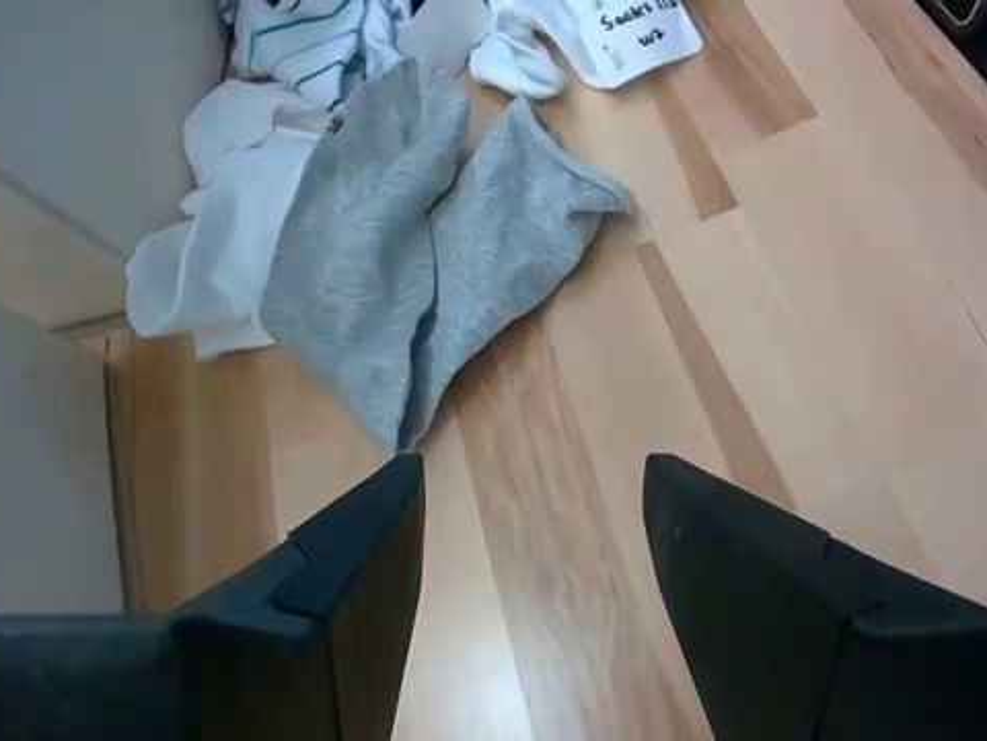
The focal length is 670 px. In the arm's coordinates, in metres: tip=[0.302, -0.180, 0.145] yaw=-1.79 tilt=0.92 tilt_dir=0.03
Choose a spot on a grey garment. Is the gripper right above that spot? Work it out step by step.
Grey garment: at (422, 227)
Where the gripper would land: (628, 631)
Gap right in the image: about -0.066 m
Gap up in the image: about 0.170 m
Image right, in the arm's axes = (cos(yaw), sin(yaw)) = (cos(-1.79), sin(-1.79)) = (-0.217, -0.976)
Image up, in the arm's axes = (-sin(yaw), cos(yaw)) = (0.976, -0.217)
Move = gap right * image right + gap up * image up = -0.066 * (-0.217, -0.976) + 0.170 * (0.976, -0.217) = (0.180, 0.028) m
Target = tip + move = (0.302, -0.180) + (0.180, 0.028) = (0.482, -0.152) m
Distance to move = sqrt(0.180^2 + 0.028^2) = 0.182 m
Lined up (within 0.02 m)? 0.182 >= 0.02, so no
